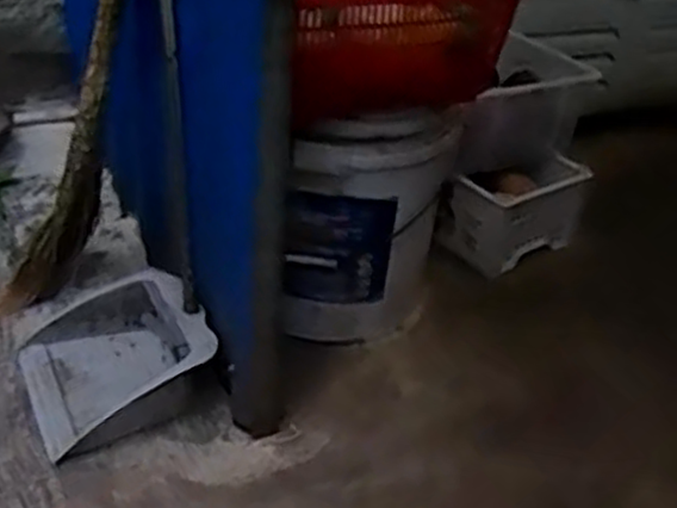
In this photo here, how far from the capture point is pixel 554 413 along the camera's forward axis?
1.208m

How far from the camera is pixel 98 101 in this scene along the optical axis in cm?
129.8

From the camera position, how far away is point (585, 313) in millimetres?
1510

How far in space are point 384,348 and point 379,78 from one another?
50.1 centimetres

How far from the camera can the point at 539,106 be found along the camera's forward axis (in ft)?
5.313

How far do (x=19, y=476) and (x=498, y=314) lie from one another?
0.799 m

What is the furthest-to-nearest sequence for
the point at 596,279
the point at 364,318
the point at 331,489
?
the point at 596,279
the point at 364,318
the point at 331,489

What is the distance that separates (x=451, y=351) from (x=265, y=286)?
0.380 meters

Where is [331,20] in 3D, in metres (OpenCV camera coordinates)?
(-0.008, -0.275, 0.987)

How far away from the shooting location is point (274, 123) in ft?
3.124

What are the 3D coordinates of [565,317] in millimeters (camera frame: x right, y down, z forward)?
(404, 114, 1465)

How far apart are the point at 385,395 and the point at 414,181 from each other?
330mm

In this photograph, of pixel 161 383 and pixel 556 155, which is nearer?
pixel 161 383

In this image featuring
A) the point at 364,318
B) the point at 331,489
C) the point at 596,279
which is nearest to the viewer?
the point at 331,489

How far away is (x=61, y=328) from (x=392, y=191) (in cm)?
55.0

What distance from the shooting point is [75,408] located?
4.007 feet

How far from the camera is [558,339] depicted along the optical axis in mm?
1382

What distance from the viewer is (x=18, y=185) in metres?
1.714

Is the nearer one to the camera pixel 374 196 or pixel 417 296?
pixel 374 196

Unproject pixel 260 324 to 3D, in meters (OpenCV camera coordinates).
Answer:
(-0.104, 0.095, 1.124)

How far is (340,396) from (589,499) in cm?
40.1

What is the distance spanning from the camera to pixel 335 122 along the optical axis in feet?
3.654

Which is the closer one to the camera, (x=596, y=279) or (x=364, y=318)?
(x=364, y=318)
